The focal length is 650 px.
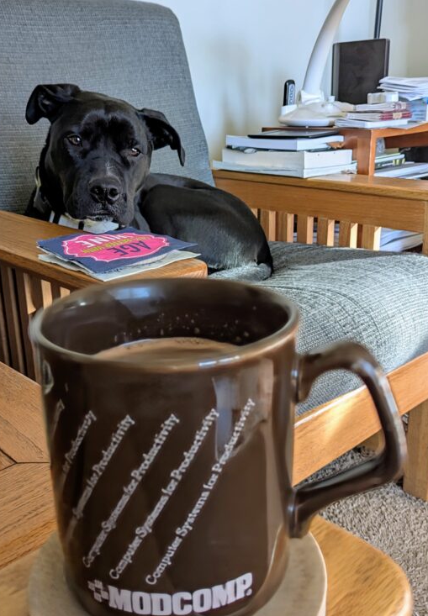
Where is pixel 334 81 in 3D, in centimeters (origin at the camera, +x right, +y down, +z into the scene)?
(40, -75, 213)

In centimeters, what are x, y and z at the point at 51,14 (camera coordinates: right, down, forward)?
(-35, -64, 139)

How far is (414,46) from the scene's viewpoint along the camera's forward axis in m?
2.53

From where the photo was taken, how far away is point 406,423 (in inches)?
58.0

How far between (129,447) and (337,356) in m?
0.09

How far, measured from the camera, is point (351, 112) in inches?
69.1

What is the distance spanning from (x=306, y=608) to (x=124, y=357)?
0.48 feet

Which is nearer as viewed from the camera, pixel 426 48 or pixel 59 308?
pixel 59 308

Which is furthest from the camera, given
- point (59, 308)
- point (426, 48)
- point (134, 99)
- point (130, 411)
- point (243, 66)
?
point (426, 48)

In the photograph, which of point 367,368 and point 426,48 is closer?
point 367,368

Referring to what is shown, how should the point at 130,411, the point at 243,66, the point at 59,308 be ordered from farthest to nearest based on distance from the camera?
the point at 243,66 → the point at 59,308 → the point at 130,411

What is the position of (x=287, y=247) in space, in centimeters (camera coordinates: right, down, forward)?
(18, -14, 153)

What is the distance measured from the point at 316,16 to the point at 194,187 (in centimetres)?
120

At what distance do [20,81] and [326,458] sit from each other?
0.97 meters

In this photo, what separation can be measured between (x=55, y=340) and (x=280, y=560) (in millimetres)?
144

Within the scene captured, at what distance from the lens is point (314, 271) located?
1.19 metres

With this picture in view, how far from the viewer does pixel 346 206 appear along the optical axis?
139cm

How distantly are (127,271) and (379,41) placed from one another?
159 centimetres

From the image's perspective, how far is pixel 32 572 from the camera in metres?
0.34

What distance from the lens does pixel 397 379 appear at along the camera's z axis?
3.73 feet

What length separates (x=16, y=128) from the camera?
1.33 metres

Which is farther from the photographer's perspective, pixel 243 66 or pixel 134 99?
pixel 243 66

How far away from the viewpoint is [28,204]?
1319 millimetres
